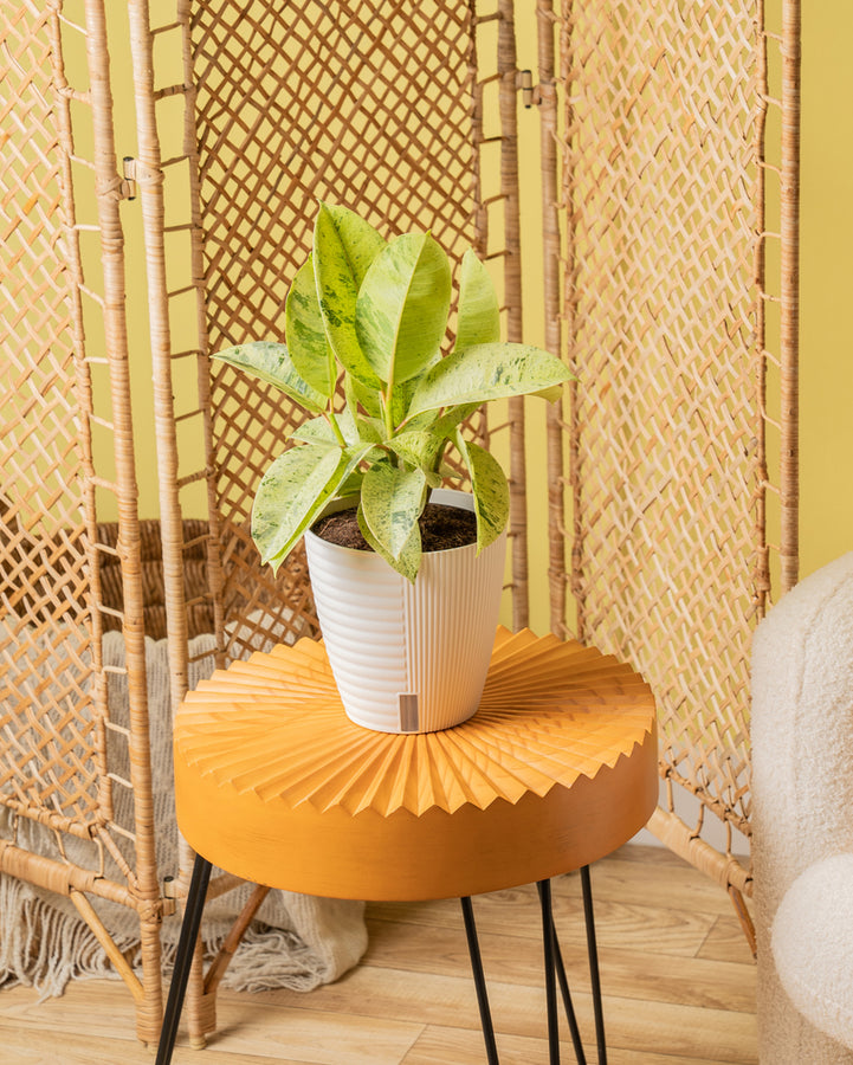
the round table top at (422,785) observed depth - 1.61 m
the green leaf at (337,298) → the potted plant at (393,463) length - 0.14 m
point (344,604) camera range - 1.65 m
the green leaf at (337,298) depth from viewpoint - 1.62 m
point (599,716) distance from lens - 1.72 m
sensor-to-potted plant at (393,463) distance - 1.65 m
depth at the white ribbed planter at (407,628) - 1.64 m
